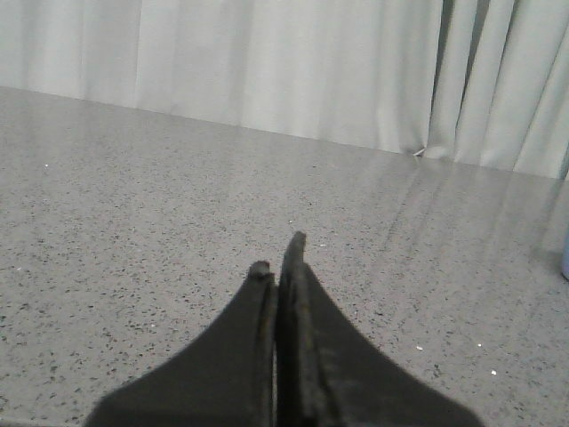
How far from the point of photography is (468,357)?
271mm

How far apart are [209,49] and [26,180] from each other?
1.354 ft

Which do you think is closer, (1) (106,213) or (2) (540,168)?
(1) (106,213)

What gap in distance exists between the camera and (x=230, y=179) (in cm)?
50.7

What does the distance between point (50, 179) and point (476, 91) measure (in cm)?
68.6

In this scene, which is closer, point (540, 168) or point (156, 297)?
point (156, 297)

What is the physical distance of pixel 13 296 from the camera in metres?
0.250

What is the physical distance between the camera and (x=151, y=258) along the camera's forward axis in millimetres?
315

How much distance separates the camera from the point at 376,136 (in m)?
0.795

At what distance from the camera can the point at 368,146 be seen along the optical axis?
80.0cm

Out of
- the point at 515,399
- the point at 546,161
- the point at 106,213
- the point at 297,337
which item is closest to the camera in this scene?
the point at 297,337

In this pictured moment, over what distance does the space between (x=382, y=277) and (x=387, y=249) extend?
0.184 feet

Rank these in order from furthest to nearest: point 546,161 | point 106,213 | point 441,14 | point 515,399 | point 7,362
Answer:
point 546,161
point 441,14
point 106,213
point 515,399
point 7,362

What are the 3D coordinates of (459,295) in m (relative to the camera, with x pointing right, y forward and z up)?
(0.135, 0.341, -0.079)

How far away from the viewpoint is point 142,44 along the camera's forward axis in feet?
2.372

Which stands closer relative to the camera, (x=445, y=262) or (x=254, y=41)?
(x=445, y=262)

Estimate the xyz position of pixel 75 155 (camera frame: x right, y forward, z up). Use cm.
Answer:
(-23.5, 49.1, 4.3)

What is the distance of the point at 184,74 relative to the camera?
0.743 m

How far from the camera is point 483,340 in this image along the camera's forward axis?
29.1 cm

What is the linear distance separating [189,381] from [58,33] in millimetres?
794

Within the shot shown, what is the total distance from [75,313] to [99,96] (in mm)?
593

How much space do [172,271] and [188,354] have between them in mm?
239

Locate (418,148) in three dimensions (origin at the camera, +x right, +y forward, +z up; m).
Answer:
(0.244, 0.801, 0.084)
